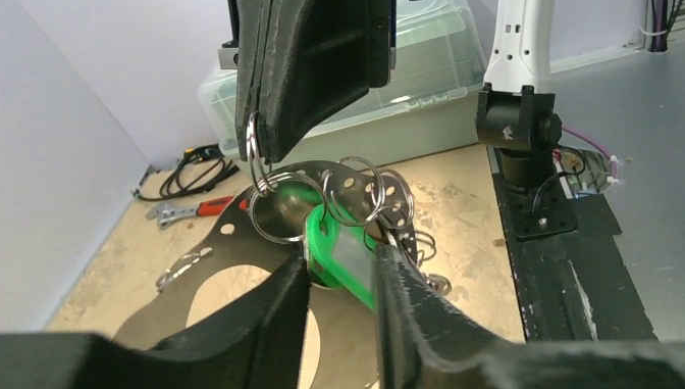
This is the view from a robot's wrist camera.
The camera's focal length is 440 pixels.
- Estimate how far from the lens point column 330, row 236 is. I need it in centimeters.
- It's 13.7 centimeters away.
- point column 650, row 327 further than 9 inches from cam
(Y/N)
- Y.
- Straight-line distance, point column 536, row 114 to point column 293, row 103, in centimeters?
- Close to 40.2 centimeters.
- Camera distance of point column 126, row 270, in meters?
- Roughly 0.755 meters from the viewpoint.
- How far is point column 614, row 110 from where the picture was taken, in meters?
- I'd say 0.607 meters.
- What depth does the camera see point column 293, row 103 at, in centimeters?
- 13.3 centimeters from the camera.
